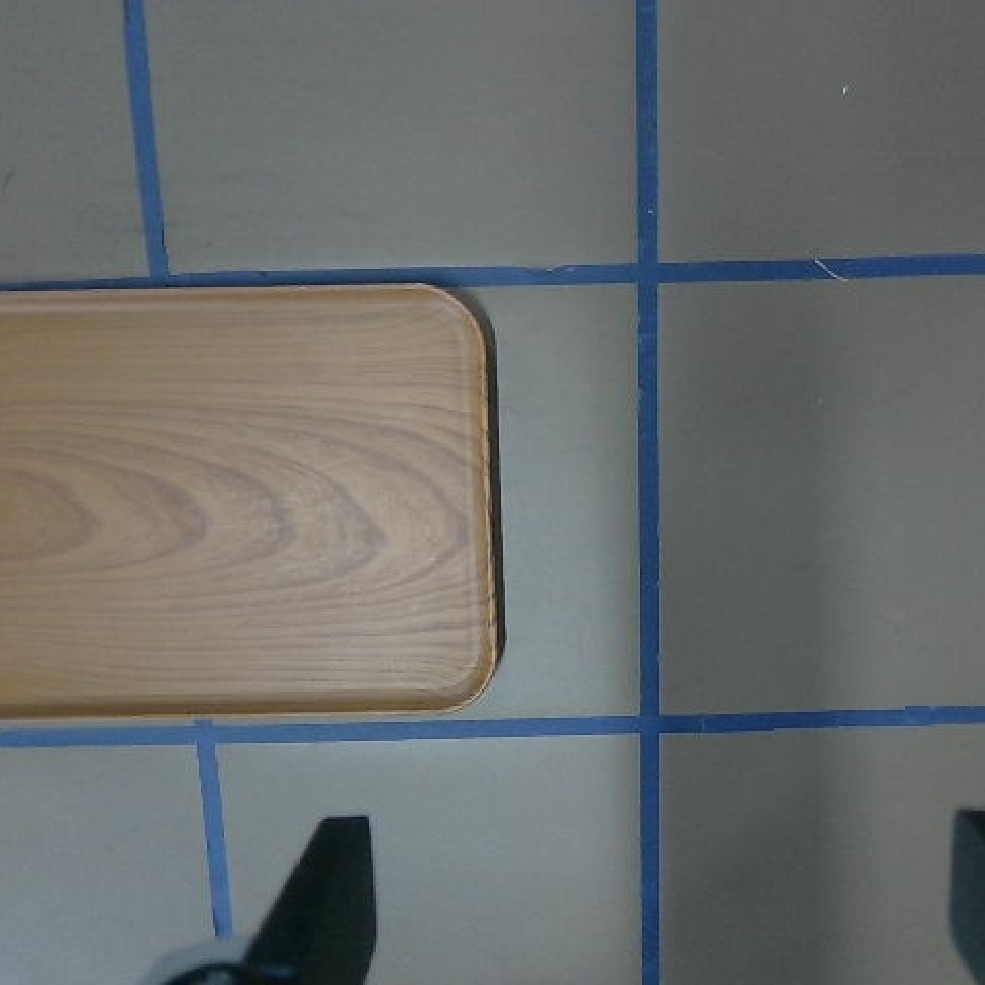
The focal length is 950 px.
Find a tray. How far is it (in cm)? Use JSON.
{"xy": [210, 503], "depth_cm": 49.2}
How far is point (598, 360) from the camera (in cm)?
48.1
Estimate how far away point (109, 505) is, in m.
0.492
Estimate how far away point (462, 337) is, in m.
0.477
